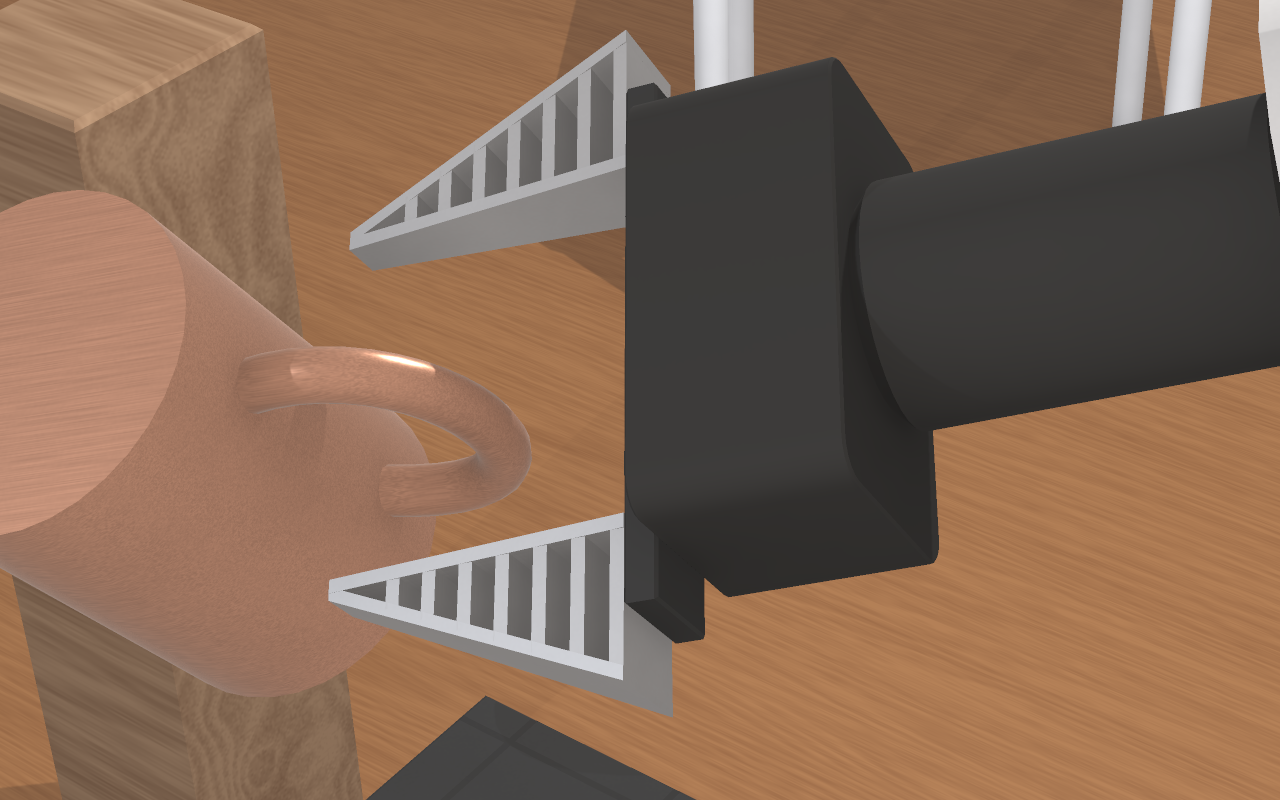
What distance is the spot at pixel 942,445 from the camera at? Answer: 204.1 centimeters
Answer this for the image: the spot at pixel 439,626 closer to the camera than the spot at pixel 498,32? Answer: yes
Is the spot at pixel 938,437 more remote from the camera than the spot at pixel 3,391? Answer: yes
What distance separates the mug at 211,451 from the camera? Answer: 42.5 centimeters
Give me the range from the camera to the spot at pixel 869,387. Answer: 39.6 centimeters
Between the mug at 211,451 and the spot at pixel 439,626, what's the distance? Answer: 5.0 centimeters
